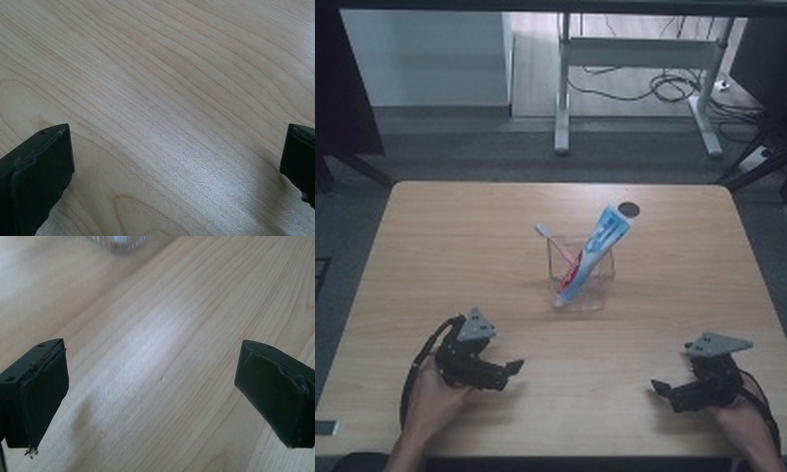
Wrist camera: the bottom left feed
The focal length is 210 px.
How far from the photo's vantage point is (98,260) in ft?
0.601

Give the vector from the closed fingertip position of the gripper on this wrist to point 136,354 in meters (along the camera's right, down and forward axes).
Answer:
(-0.010, 0.005, 0.037)

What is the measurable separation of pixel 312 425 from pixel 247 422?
6.3 cm

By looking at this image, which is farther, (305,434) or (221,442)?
(221,442)

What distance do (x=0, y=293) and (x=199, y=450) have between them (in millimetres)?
179

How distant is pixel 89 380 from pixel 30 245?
0.144 meters

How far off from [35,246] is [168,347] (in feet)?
0.499

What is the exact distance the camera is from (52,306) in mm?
154

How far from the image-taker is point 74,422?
119 millimetres

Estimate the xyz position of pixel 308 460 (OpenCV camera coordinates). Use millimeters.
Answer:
(85, 60, 128)

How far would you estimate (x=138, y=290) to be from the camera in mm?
173

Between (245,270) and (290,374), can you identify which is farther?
(245,270)

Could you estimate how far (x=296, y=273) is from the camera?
0.206 metres

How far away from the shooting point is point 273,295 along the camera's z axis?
0.618ft

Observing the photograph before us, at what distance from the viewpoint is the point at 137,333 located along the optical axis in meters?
0.153

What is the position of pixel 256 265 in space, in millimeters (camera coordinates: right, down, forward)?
(91, -82, 205)

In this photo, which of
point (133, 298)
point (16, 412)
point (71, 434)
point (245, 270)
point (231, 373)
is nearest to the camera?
point (16, 412)

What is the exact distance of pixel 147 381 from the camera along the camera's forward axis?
0.137 m

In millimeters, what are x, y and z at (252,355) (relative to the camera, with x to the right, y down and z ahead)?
(39, 1, 92)

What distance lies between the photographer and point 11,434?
0.215 ft

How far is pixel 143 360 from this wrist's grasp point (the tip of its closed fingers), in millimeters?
37

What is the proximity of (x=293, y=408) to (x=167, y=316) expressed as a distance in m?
0.108

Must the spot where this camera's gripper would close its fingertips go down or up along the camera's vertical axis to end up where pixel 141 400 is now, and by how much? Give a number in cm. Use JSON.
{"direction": "down", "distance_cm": 3.3}

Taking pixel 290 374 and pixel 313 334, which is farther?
pixel 313 334

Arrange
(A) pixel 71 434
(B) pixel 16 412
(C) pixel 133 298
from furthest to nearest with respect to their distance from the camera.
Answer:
(C) pixel 133 298 → (A) pixel 71 434 → (B) pixel 16 412

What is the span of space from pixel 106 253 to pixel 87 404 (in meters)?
0.137

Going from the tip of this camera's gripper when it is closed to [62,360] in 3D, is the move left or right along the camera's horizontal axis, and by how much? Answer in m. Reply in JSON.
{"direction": "left", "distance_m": 0.037}
